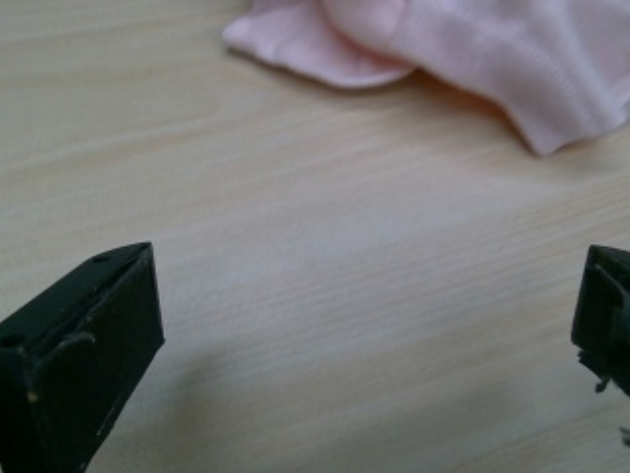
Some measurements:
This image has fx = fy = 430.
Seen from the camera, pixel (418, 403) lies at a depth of 0.11 meters.
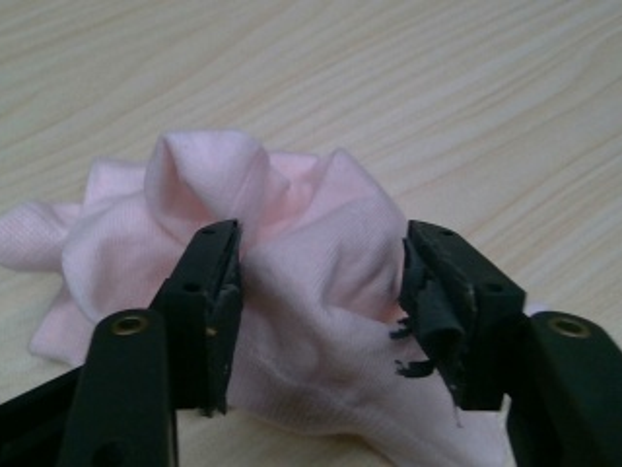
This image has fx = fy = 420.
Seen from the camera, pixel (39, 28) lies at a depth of 0.20 meters.
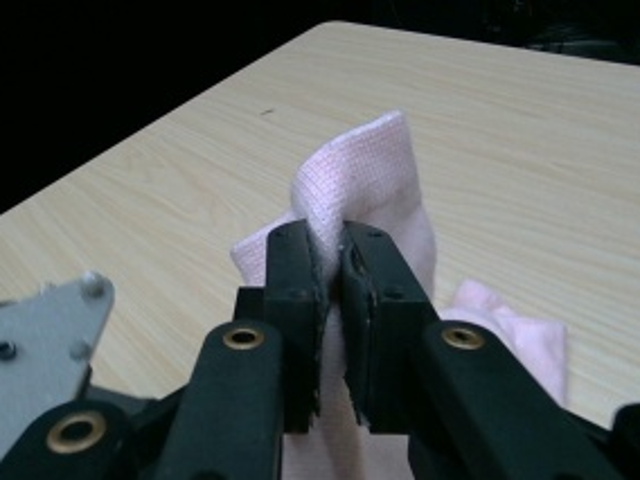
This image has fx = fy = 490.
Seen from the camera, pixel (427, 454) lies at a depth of 0.07 meters.
